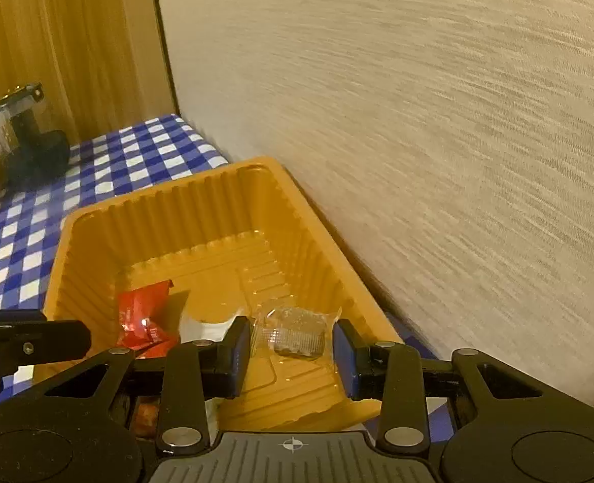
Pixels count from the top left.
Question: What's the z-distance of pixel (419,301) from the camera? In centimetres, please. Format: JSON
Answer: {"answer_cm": 24.9}

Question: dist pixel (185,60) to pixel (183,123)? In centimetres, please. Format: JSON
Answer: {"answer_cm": 12.6}

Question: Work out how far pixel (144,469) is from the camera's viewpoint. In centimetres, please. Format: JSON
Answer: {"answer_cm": 4.8}

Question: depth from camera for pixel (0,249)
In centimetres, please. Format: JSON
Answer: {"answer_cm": 40.4}

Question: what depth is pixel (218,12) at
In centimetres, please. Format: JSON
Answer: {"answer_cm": 35.7}

